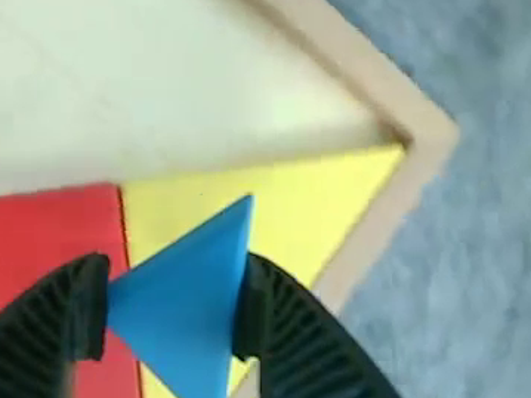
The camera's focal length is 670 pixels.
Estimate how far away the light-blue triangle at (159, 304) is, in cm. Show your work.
Physical size ≈ 2.1 cm
Edges: (108, 296), (234, 316)
Size in pixels = √((234 − 108)² + (316 − 296)²) = 128 px
Depth = focal length × physical size ÷ size in pixels = 670 × 2.1 ÷ 128 = 11.0 cm
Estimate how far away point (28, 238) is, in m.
0.14
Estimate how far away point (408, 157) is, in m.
0.16
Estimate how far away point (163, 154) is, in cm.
15.0
